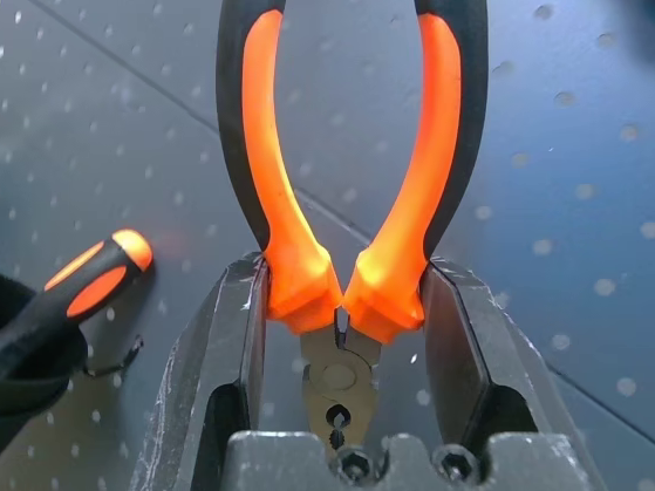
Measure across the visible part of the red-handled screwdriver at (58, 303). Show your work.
Real span ~ 2.1 cm
Opposite edges: (45, 287), (76, 325)
Span in pixels = sqrt((76 - 45)**2 + (325 - 287)**2) = 49 px
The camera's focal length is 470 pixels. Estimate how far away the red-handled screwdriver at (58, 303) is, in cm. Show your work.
Distance from the camera = focal length * real span / span in pixels = 470 * 2.1 / 49 = 20.1 cm
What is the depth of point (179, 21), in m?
0.237
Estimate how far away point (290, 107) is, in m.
0.210
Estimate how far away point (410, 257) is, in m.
0.103
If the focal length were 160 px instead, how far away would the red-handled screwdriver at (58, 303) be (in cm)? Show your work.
Distance from the camera = focal length * real span / span in pixels = 160 * 2.1 / 49 = 6.9 cm
